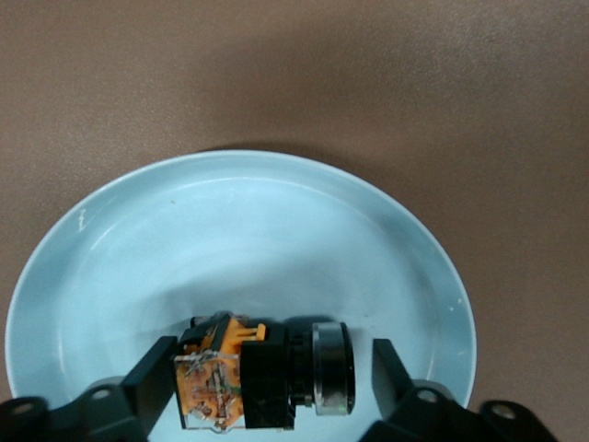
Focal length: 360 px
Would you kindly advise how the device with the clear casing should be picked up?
Please grip it gently but securely around its solid black middle section, avoiding hard pressure on the clear casing.

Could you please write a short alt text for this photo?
A black, orange and clear electrical-looking component lies on a pale blue plate between two black gripper jaws, above a brown surface.

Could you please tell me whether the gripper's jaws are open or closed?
Open

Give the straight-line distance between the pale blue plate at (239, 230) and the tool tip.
6.6 cm.

